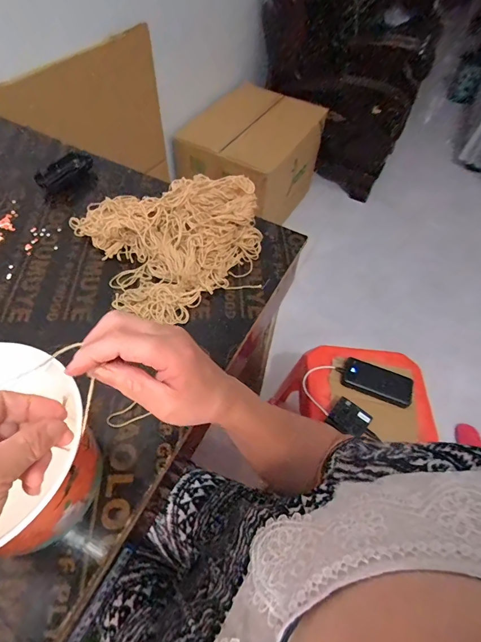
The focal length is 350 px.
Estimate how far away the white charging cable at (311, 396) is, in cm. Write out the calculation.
Edge pixels: (333, 365), (325, 416)
Physical size: about 12.0 cm
Size in pixels = sqrt((333 - 325)^2 + (416 - 365)^2) = 52 px
Distance from the camera = focal length * physical size / size in pixels = 350 * 12.0 / 52 = 80.8 cm
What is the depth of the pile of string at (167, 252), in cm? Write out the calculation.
Edge pixels: (75, 235), (262, 235)
Physical size: about 28.9 cm
Size in pixels = 262 - 75 = 187 px
Distance from the camera = focal length * physical size / size in pixels = 350 * 28.9 / 187 = 54.1 cm
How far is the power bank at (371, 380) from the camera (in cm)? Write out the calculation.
Edge pixels: (339, 369), (412, 396)
Physical size: about 18.3 cm
Size in pixels = sqrt((412 - 339)^2 + (396 - 369)^2) = 78 px
Distance from the camera = focal length * physical size / size in pixels = 350 * 18.3 / 78 = 82.1 cm
